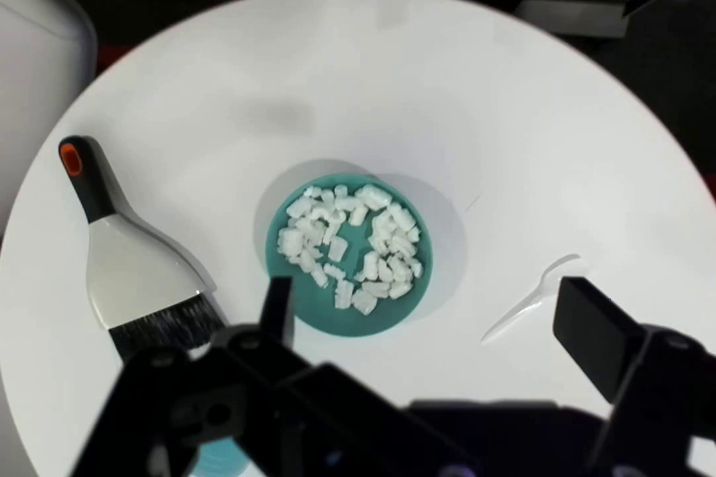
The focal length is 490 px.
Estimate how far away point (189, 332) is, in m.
0.588
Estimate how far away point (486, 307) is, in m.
0.554
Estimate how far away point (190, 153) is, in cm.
55.5
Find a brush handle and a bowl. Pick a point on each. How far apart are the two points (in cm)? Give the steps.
Brush handle: at (79, 159), depth ≈ 54.4 cm
Bowl: at (338, 322), depth ≈ 57.2 cm
Offset in the image plane ≈ 34.5 cm
Depth offset = 57.2 - 54.4 = 2.8 cm
Distance = sqrt(offset in the image plane^2 + depth offset^2) = sqrt(34.5^2 + 2.8^2) = 34.6 cm
